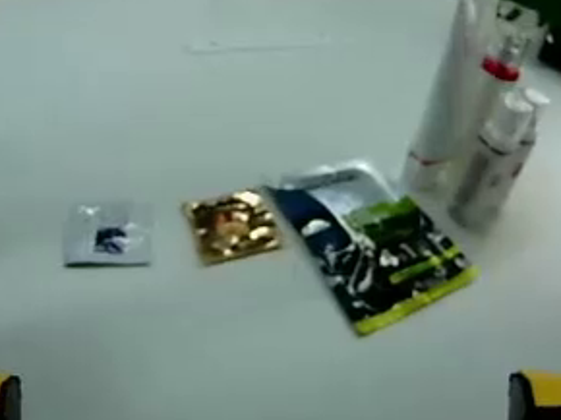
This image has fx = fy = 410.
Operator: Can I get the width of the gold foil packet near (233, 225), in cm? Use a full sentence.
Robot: The real width of the gold foil packet near (233, 225) is roughly 6.3 cm.
